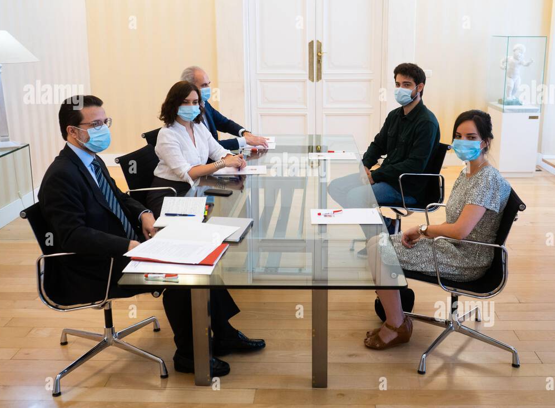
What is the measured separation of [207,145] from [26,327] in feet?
4.94

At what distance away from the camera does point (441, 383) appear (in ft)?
10.0

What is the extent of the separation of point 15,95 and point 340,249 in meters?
4.13

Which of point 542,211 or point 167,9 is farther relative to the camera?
point 167,9

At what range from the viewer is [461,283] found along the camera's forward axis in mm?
3088

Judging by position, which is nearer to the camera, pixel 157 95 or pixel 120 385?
pixel 120 385

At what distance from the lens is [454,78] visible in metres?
7.27

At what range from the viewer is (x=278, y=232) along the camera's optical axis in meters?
2.86

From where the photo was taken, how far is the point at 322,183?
3.71m

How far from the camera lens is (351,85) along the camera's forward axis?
7235mm

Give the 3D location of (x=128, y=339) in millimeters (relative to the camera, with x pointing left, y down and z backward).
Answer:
(782, 713, -3556)

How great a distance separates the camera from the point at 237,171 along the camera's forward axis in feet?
13.1

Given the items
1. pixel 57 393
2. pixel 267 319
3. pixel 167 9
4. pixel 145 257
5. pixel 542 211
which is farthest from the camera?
pixel 167 9

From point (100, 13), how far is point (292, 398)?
5.56 meters

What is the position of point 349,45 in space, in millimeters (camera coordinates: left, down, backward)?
(-771, -1699, -7124)

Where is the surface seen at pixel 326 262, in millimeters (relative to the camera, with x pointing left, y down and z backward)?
(-184, 222, -2532)

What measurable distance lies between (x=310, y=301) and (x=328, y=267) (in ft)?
5.21

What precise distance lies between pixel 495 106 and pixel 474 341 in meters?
4.18

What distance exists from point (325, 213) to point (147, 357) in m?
1.07

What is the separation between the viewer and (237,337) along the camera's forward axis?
3363 millimetres

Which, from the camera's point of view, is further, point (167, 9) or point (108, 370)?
point (167, 9)

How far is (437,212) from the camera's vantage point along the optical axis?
5.84m

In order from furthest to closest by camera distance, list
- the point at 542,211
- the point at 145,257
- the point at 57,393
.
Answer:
the point at 542,211 > the point at 57,393 > the point at 145,257
